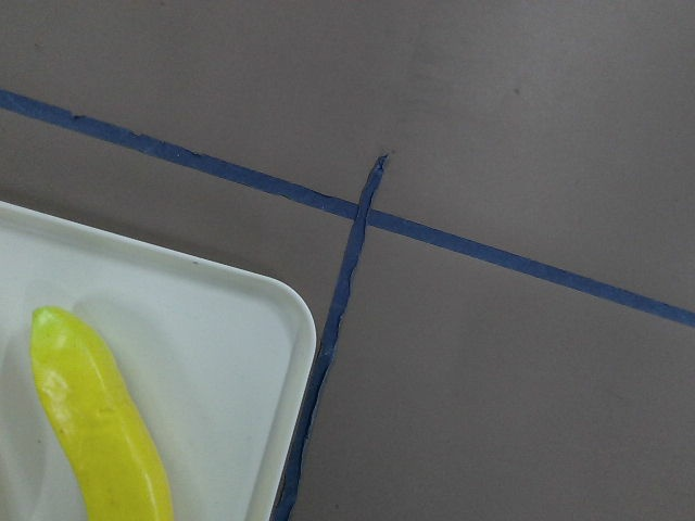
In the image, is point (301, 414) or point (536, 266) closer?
point (301, 414)

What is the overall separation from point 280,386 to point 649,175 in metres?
0.286

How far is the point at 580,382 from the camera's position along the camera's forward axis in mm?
322

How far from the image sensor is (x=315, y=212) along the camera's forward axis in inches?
11.59

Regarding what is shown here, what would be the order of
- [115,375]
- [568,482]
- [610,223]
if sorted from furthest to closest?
[610,223] > [568,482] > [115,375]

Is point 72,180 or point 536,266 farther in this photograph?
point 536,266

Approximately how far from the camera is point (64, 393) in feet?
0.765

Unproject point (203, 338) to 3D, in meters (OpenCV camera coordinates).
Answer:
(-0.078, 0.040, 0.272)

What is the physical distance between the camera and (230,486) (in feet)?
0.880

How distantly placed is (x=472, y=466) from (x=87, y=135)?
11.35 inches

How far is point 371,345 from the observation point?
295 millimetres

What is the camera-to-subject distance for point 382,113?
30.9 cm

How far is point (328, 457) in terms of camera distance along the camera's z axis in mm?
283

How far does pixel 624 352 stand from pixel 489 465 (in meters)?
0.119

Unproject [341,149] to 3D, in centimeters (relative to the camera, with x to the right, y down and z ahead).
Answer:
(-0.4, -6.8, 30.1)

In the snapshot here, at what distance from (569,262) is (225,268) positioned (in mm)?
217

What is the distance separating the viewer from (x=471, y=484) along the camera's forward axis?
30.0 cm

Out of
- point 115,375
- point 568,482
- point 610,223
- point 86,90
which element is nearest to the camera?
point 115,375

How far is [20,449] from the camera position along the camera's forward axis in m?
0.252

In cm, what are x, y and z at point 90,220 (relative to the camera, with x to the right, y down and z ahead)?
(-13.6, -2.3, 26.7)

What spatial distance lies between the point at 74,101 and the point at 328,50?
0.146 metres

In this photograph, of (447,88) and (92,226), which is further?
(447,88)
